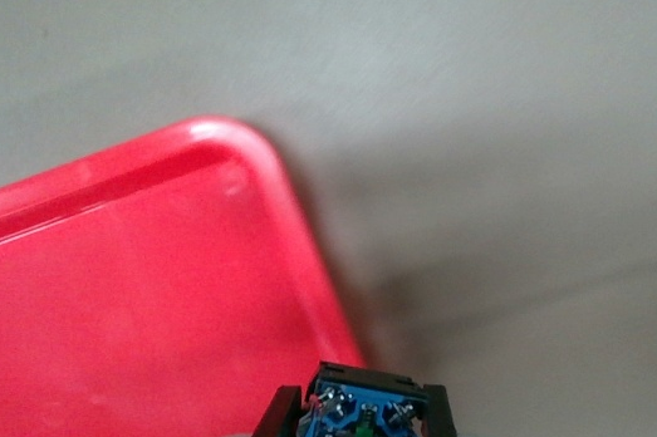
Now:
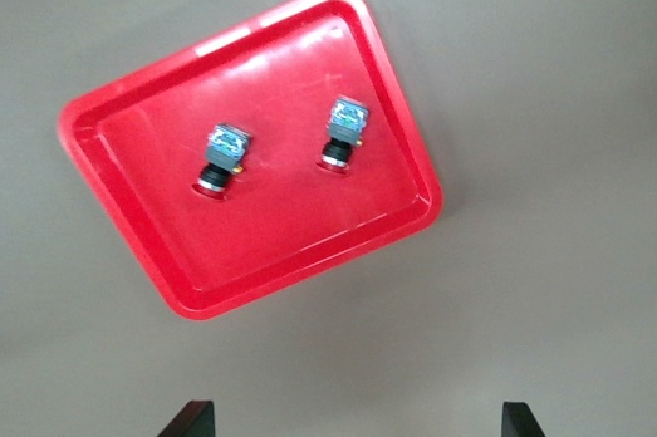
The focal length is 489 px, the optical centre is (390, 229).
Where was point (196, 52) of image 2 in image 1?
out of view
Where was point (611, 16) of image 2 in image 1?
out of view
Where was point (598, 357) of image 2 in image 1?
out of view
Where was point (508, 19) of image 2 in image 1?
[542, 181]
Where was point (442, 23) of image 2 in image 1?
[424, 182]
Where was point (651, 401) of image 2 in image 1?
out of view
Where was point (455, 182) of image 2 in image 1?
out of view
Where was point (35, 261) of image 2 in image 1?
out of view
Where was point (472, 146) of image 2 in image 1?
[469, 386]
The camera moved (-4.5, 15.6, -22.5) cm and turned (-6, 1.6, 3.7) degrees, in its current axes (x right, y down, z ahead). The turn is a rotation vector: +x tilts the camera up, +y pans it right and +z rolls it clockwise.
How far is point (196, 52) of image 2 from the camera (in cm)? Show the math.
In image 1: out of view, so can't triangulate
Depth: about 46.4 cm
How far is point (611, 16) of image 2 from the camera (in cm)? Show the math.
In image 1: out of view, so can't triangulate
Depth: about 51.1 cm
